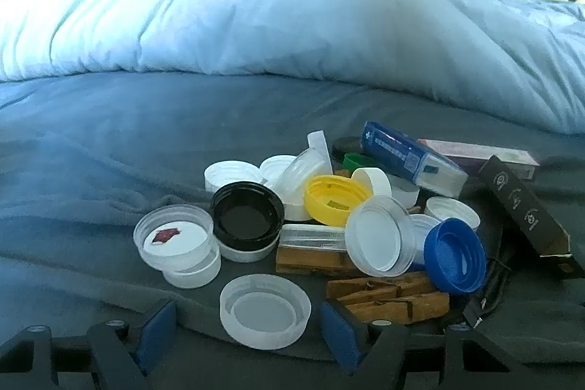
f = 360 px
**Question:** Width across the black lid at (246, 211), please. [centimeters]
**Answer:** 3.9 cm

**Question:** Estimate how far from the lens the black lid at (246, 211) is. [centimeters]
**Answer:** 20.0 cm

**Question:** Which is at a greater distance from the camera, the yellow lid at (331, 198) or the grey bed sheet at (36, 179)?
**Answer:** the grey bed sheet

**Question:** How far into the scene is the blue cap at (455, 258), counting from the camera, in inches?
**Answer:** 6.6 in

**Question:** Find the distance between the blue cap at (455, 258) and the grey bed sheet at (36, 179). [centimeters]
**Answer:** 30.4 cm

